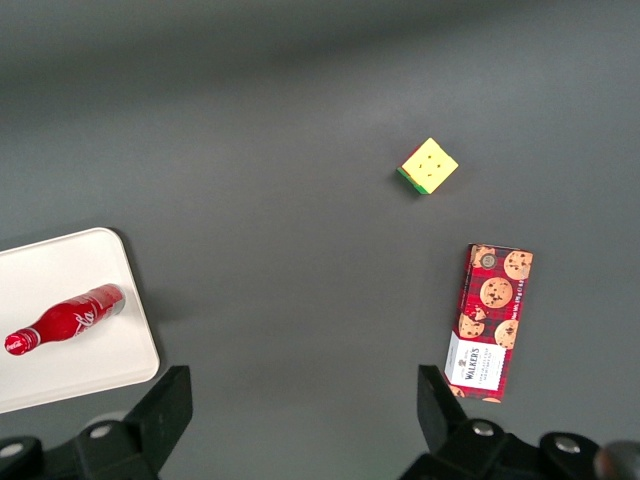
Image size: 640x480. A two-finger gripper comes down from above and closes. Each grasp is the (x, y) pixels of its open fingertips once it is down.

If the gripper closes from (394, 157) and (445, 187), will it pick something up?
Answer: Yes

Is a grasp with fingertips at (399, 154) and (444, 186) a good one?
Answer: Yes

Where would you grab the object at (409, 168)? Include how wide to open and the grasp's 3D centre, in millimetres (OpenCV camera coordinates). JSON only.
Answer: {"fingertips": [[406, 149], [443, 185]], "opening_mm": 77, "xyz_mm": [147, -107, 566]}

